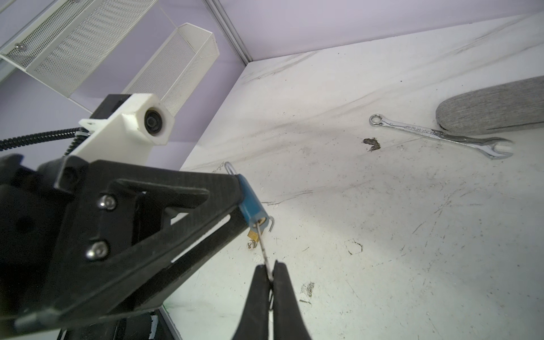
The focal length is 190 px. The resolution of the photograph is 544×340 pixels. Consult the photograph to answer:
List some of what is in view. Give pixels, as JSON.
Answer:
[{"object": "thin silver key", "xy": [263, 249]}]

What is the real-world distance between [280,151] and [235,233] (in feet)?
1.092

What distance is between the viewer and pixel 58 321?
6.7 cm

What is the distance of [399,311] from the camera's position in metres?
0.223

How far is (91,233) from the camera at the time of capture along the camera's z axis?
82 millimetres

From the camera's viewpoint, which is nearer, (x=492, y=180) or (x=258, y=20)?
(x=492, y=180)

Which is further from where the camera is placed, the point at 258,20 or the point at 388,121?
the point at 258,20

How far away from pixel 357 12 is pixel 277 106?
0.277 m

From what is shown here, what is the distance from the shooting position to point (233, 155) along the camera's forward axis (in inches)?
20.21

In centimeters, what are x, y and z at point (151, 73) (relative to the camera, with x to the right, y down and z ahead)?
(-32.6, -23.6, 52.8)

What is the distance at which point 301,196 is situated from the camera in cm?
35.6

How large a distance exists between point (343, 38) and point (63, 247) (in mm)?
636

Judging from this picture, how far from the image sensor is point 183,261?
0.108 metres

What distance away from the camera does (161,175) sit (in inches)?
3.93

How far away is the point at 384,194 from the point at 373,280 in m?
0.114

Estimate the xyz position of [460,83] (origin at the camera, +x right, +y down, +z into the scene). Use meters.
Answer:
(0.314, -0.124, 0.310)

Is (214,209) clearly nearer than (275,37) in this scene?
Yes

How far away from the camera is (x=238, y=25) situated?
67.4 cm
